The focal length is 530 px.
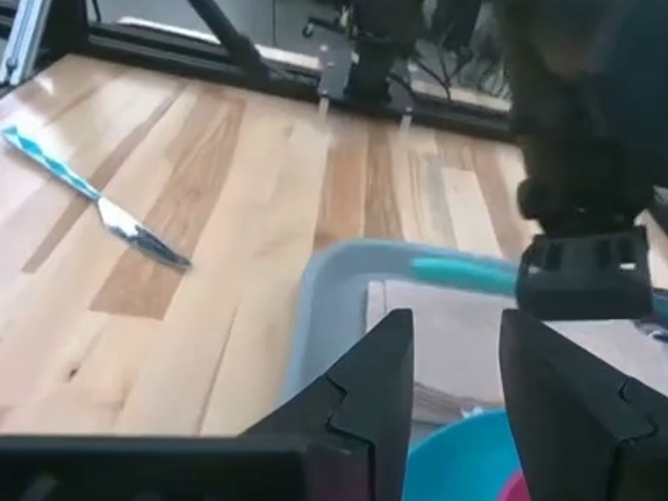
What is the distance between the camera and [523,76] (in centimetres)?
22.2

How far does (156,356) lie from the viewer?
13.38 inches

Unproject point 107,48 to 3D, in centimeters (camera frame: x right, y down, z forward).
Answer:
(-27.1, -24.5, 67.8)

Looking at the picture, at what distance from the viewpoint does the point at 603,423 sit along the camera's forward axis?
59mm

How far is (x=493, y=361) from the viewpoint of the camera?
1.225ft

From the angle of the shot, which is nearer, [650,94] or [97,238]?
[650,94]

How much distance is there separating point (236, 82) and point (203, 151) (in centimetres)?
18.3

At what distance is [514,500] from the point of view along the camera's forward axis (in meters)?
0.210

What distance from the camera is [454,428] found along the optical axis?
28.3cm

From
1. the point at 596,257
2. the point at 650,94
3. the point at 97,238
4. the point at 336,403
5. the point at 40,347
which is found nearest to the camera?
the point at 336,403

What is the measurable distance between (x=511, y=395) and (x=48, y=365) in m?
0.303

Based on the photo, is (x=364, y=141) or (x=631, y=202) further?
(x=364, y=141)

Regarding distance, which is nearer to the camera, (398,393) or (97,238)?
(398,393)

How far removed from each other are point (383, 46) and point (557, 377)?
64.0 cm

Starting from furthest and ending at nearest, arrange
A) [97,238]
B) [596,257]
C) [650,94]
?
[97,238] > [596,257] > [650,94]

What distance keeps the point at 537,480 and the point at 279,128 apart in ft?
1.866

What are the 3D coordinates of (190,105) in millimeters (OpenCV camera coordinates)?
(-158, -163, 620)

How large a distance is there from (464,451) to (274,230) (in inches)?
9.70

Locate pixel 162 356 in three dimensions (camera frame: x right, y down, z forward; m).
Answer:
(-0.102, 0.064, 0.341)

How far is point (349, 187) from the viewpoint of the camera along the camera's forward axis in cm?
53.6

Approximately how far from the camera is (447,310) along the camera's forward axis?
0.408m

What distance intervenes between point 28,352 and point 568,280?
0.298 metres

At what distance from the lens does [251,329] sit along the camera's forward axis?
0.368 meters
